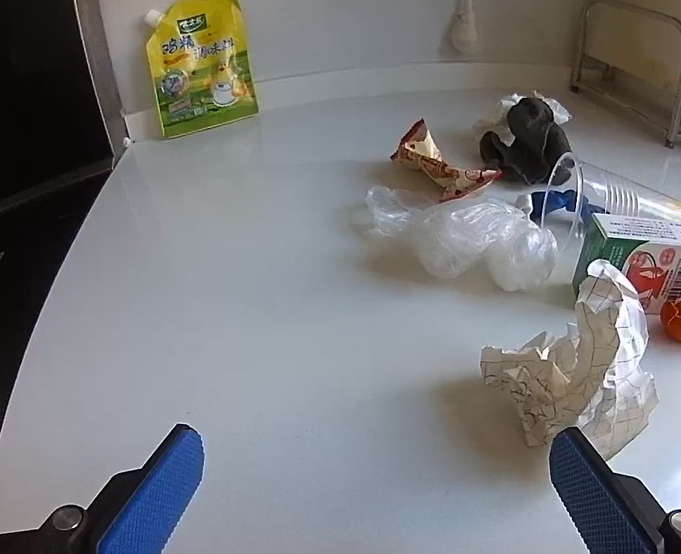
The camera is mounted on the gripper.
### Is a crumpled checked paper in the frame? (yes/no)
Yes.

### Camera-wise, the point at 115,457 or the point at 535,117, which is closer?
point at 115,457

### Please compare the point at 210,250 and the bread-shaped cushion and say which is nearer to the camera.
Not in this picture.

